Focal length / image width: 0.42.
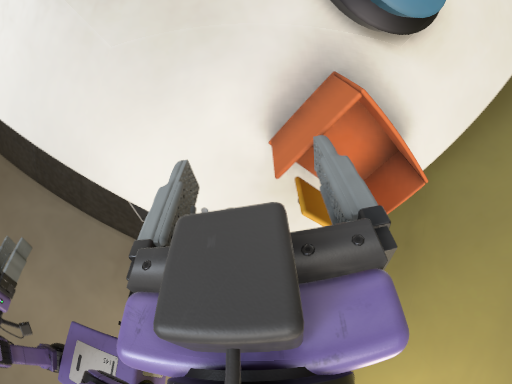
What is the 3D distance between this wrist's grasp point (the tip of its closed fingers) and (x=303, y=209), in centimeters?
5.9

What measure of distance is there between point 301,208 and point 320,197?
0.043m

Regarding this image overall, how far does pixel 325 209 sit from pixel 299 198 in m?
0.034

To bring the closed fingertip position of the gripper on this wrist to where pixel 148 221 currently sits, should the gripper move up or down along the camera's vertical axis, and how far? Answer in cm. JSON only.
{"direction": "down", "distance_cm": 3.8}

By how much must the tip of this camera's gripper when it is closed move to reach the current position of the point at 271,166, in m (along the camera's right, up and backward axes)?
(0.020, 0.007, -0.085)

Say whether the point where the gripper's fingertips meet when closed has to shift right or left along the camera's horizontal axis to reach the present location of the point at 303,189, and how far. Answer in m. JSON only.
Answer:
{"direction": "right", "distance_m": 0.047}

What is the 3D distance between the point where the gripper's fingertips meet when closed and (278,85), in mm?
83

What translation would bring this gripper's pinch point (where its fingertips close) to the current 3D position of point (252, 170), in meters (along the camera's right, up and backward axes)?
(-0.001, 0.003, -0.089)

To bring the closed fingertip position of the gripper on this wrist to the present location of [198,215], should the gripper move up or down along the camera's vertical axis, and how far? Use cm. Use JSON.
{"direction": "down", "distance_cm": 2.8}

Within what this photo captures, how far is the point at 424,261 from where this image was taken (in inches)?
23.10

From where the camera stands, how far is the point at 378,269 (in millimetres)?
57

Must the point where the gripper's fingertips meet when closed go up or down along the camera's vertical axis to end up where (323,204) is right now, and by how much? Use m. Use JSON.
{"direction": "down", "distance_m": 0.034}

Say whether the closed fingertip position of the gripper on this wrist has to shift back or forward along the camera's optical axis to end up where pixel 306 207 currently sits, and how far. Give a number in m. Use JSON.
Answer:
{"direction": "forward", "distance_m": 0.021}

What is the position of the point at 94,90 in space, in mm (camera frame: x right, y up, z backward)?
(-176, 111, -170)

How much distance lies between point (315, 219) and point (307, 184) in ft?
0.143

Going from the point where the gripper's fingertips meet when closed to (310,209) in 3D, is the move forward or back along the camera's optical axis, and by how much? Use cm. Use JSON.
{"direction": "forward", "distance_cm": 2.4}

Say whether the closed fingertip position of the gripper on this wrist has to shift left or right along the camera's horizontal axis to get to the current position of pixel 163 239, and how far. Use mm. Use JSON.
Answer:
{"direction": "left", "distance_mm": 43}

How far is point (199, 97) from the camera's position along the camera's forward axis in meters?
0.187

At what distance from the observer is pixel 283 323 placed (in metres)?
0.033

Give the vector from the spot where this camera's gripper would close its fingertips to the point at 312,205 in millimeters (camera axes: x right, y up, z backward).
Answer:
(53, -34, -31)
